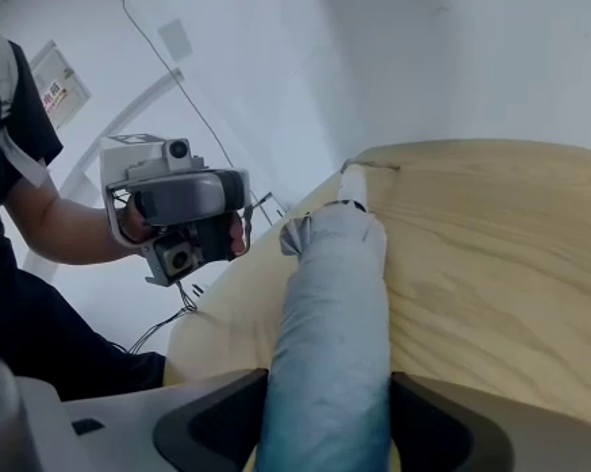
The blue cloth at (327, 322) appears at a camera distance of 3 inches.
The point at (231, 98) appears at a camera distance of 34 inches.
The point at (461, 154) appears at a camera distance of 9 inches.
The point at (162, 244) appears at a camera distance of 7 inches.
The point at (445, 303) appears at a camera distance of 4 inches.
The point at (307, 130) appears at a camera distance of 24 inches.
